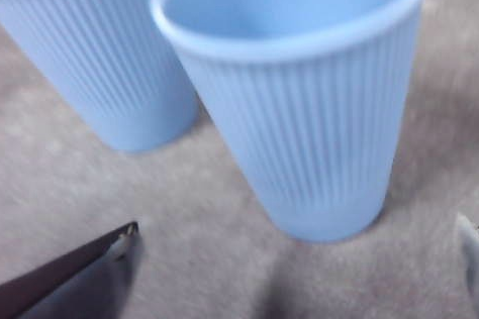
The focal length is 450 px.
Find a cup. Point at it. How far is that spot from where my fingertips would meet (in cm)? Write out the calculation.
Where the fingertips would meet: at (303, 235), depth ≈ 13.4 cm
Cup: at (288, 17), depth ≈ 18.0 cm
Ahead = object depth - fingertip depth = 18.0 - 13.4 = 4.6 cm
Right of the fingertips ≈ -0.6 cm
Down from the fingertips ≈ -7.7 cm
Total distance = √(ahead² + right² + down²) = √(4.6² + (-0.6)² + (-7.7)²) = 9.0 cm
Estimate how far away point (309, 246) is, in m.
0.194
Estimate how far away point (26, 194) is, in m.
0.240
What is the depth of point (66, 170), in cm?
24.9
